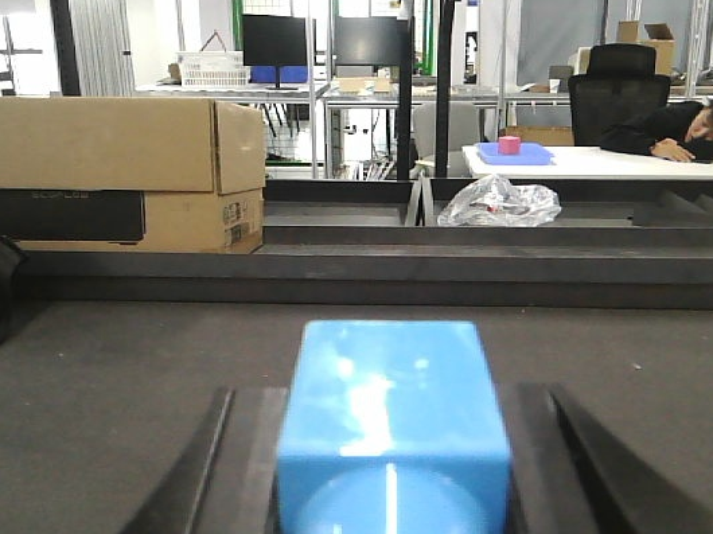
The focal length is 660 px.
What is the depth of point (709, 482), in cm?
57.7
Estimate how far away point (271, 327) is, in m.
0.883
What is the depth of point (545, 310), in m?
0.925
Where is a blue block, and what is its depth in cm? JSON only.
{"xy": [394, 404], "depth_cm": 8.9}
